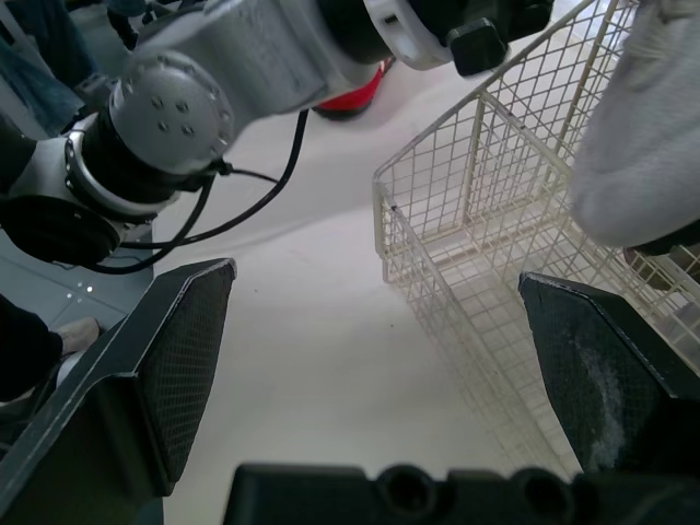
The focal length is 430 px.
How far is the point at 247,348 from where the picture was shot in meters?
0.292

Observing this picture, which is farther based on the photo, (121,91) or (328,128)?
(328,128)

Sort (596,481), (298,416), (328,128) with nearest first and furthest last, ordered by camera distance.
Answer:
(596,481), (298,416), (328,128)

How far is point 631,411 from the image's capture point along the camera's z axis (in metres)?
0.064

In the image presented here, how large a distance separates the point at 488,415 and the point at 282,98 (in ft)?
0.658

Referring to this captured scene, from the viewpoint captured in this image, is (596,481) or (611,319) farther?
(611,319)

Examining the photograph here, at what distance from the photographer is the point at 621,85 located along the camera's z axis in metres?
0.128

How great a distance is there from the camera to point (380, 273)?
0.314 meters

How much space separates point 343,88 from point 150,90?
0.079 m

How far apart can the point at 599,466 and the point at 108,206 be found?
0.235 metres

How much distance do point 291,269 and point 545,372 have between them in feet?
0.833

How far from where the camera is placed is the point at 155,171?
0.208 m

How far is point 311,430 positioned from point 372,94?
1.067 ft

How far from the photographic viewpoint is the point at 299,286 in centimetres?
31.8

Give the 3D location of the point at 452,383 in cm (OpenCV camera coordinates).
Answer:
(6.1, 7.3, 25.9)

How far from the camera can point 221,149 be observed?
0.195 m

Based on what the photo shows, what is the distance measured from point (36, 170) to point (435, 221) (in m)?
0.257

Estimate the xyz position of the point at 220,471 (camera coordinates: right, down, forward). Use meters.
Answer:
(-0.076, 0.122, 0.247)

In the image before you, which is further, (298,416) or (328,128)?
(328,128)

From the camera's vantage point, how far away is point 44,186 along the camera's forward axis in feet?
0.714

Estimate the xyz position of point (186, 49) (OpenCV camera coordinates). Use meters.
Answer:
(-0.064, -0.083, 0.166)

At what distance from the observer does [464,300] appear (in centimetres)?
29.2

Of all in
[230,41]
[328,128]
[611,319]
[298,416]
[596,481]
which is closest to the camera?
[596,481]
